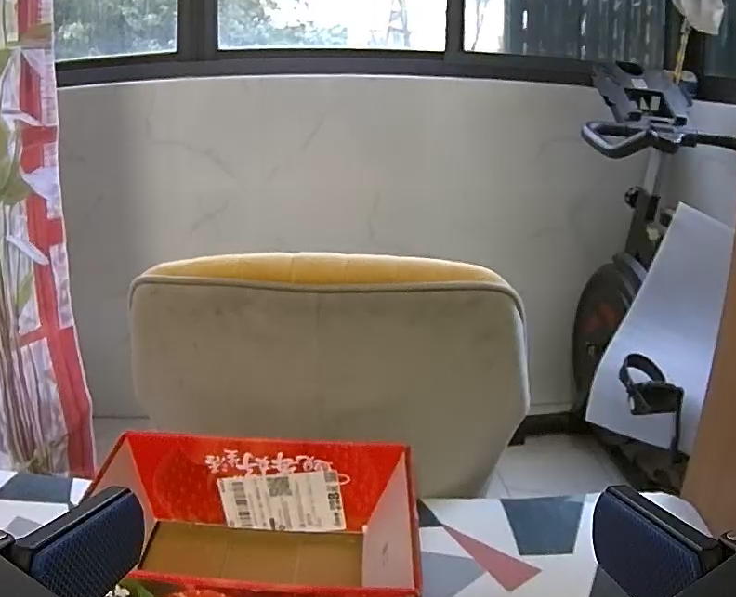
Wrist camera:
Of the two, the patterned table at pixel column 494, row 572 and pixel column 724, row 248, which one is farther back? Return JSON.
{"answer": "pixel column 724, row 248"}
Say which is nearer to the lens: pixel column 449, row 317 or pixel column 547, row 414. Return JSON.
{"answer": "pixel column 449, row 317"}
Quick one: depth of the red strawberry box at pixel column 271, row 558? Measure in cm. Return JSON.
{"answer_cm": 68.3}
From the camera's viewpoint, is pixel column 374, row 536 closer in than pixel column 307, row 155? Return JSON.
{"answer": true}
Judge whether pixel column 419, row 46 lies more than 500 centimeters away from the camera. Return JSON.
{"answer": false}
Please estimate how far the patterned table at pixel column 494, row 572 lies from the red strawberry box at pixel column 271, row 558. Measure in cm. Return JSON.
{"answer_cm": 23.5}
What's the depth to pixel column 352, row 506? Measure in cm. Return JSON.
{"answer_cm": 70.9}
